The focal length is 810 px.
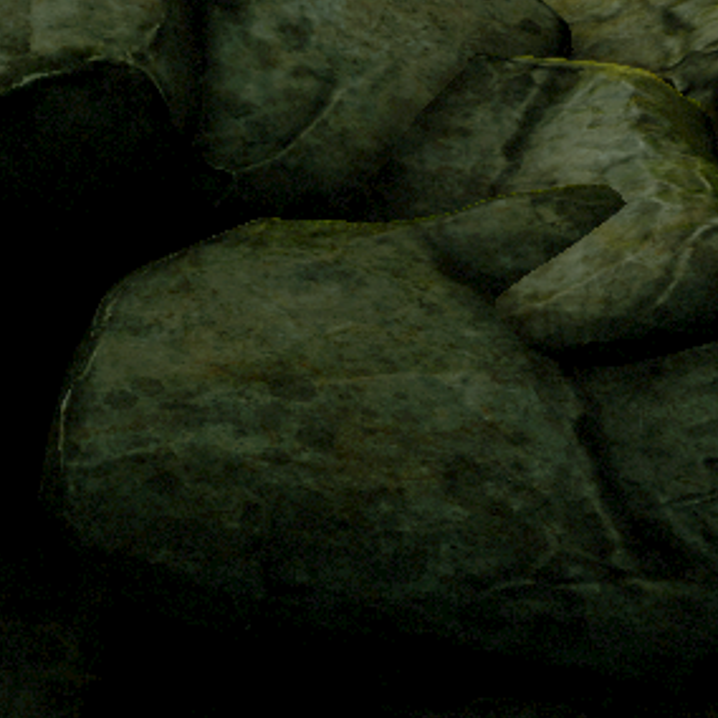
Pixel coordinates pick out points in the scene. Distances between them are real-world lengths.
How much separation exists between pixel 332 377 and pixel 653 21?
3.33 m

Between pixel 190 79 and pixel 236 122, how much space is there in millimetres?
342

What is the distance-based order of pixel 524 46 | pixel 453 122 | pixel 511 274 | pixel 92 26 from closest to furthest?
pixel 92 26, pixel 511 274, pixel 453 122, pixel 524 46

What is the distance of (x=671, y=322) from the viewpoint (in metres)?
3.51

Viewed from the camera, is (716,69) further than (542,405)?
Yes

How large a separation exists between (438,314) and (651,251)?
3.13ft

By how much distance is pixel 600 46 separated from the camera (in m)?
5.04

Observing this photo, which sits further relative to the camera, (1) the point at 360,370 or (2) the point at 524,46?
(2) the point at 524,46

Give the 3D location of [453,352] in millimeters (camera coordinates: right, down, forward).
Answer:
(411, -51, 3694)

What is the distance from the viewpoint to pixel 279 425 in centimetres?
345

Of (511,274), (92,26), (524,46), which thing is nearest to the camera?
(92,26)

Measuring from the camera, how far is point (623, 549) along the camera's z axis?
11.7ft

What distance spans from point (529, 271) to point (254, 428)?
4.82 feet

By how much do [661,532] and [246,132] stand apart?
2649 millimetres

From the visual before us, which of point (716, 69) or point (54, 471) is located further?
point (716, 69)

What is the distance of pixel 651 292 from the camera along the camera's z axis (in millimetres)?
3502

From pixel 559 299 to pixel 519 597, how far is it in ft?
4.01

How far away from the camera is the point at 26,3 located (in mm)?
3355

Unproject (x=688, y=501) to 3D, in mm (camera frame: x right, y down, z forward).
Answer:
(1320, 536, 3569)

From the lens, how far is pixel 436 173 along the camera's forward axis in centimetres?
432

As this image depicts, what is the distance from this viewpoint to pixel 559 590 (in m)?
3.51

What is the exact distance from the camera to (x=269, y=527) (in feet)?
11.3

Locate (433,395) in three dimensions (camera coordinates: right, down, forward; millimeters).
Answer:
(309, 130, 3595)
